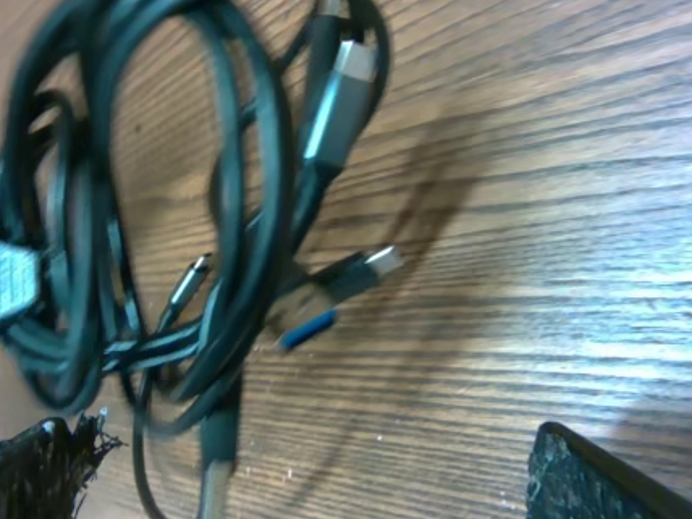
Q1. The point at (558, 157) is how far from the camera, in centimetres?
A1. 15.9 cm

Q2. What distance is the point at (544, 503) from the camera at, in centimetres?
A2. 9.1 cm

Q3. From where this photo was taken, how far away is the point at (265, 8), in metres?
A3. 0.246 m

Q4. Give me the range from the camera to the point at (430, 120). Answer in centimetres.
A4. 18.6 cm

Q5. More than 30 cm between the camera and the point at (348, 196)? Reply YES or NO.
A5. NO

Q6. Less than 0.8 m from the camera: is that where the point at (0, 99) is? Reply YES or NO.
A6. YES

